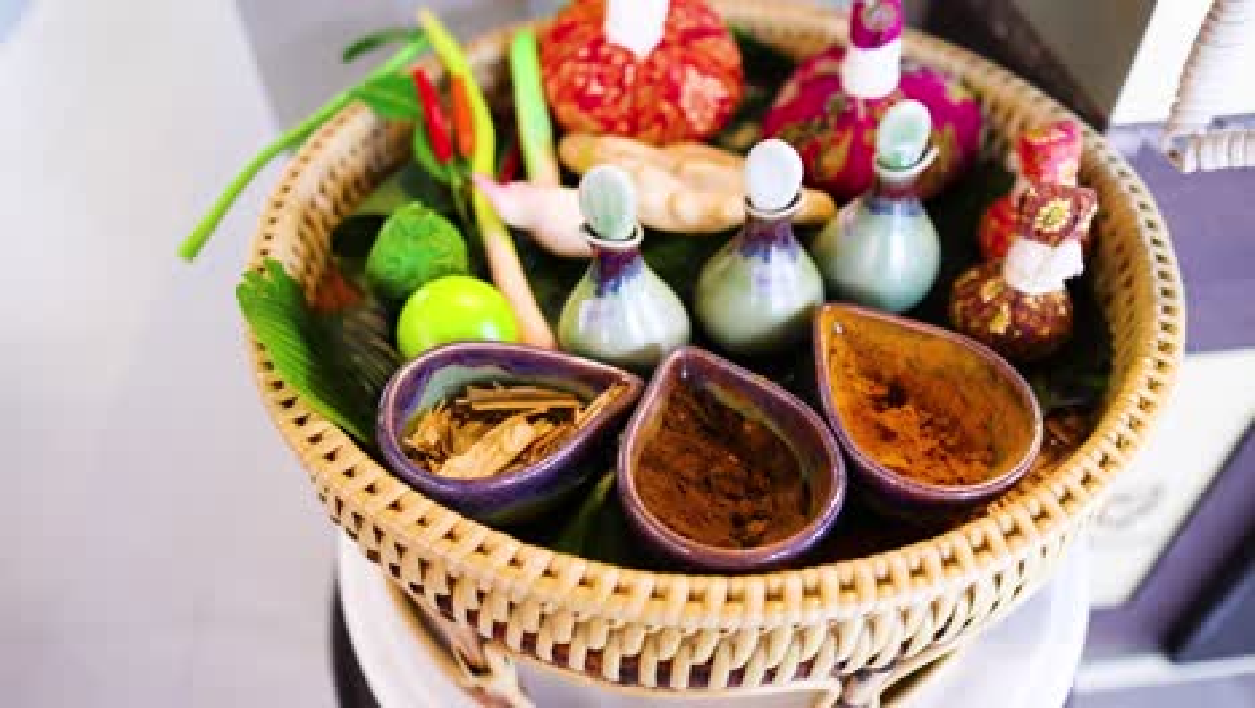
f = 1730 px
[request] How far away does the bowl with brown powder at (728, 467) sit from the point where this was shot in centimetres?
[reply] Maybe 69.3 centimeters.
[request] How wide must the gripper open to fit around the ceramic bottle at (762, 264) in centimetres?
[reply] roughly 4.5 centimeters
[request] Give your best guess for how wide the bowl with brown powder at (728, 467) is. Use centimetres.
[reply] Close to 8.1 centimeters.
